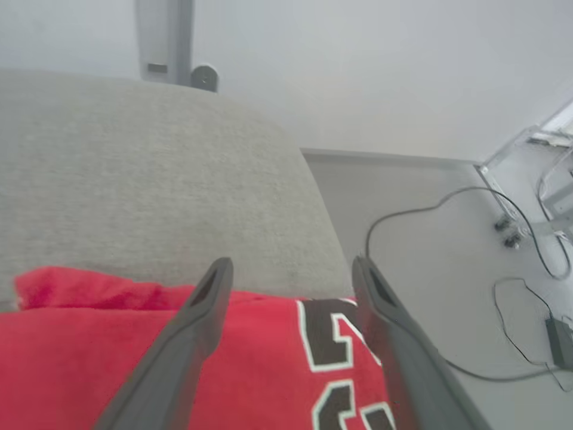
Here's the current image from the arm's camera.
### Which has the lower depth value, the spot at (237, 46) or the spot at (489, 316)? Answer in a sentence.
The spot at (237, 46) is nearer the lens.

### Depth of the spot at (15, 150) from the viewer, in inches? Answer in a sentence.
I'd say 8.1 inches.

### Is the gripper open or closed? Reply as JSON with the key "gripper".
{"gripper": "open"}

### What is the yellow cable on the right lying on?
The cable is dark, not yellow; it's on the grey floor.

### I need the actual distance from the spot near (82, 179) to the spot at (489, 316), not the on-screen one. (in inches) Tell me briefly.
Best guess: 34.5 inches.

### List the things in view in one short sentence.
There is a red cloth with black and white markings, a grey surface, two gripper fingers, a pale wall, dark cables on the floor and part of a metal frame.

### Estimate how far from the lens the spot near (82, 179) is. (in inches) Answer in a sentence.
I'd estimate 8.3 inches.

